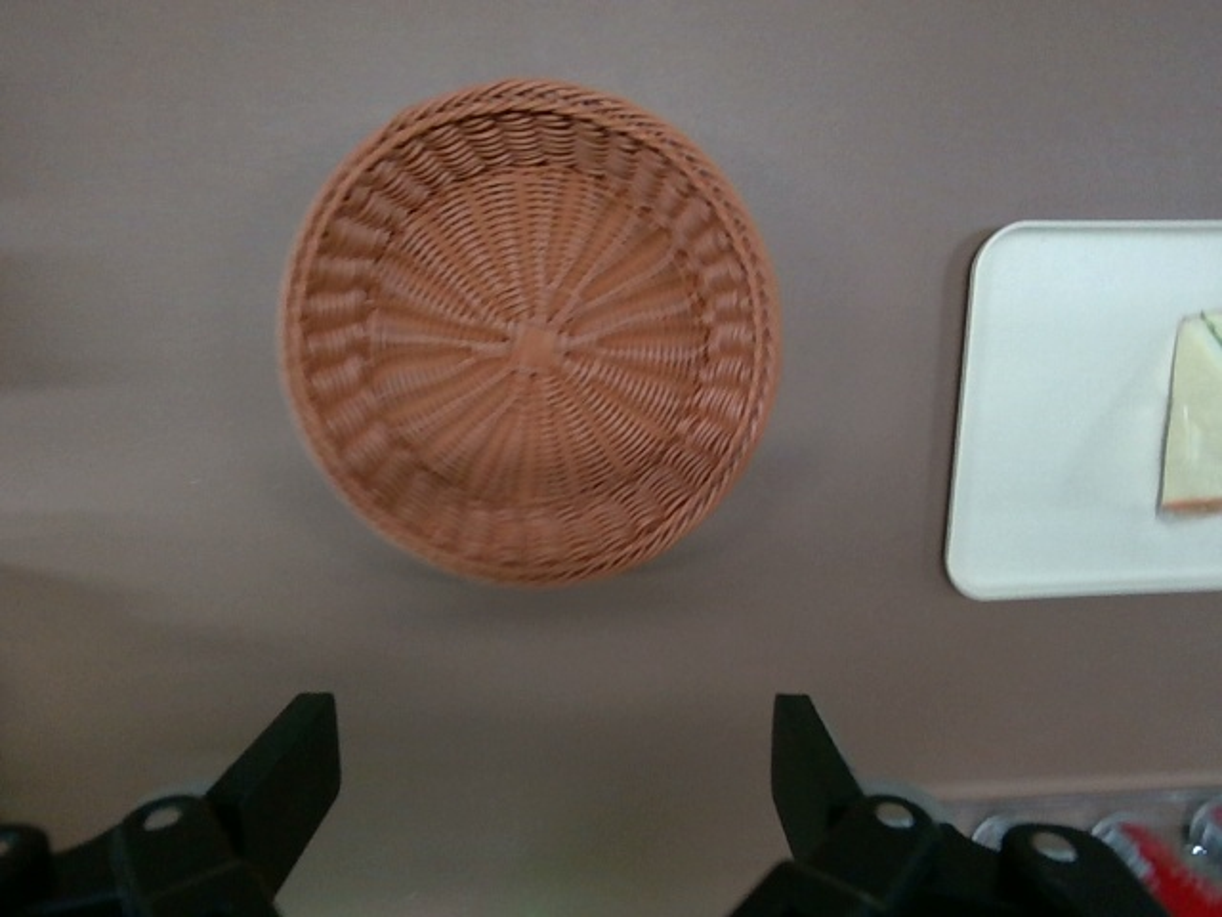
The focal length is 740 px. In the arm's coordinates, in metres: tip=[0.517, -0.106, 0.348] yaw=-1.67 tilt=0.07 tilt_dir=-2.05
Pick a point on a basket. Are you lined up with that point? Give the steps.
Basket: pixel (527, 314)
Spot straight below the gripper: (561, 451)
Error right in the picture ≈ -0.019 m
Error up in the picture ≈ 0.090 m
Picture right, in the arm's axes = (cos(yaw), sin(yaw)) = (cos(-1.67), sin(-1.67)) = (-0.099, -0.995)
Picture up, in the arm's axes = (-sin(yaw), cos(yaw)) = (0.995, -0.099)
Move = error right × picture right + error up × picture up = -0.019 × (-0.099, -0.995) + 0.090 × (0.995, -0.099) = (0.091, 0.010) m
Target = tip + move = (0.517, -0.106) + (0.091, 0.010) = (0.608, -0.096) m
Distance to move = √(0.091² + 0.010²) = 0.092 m
Lined up (within 0.02 m)? 0.092 ≥ 0.02, so no
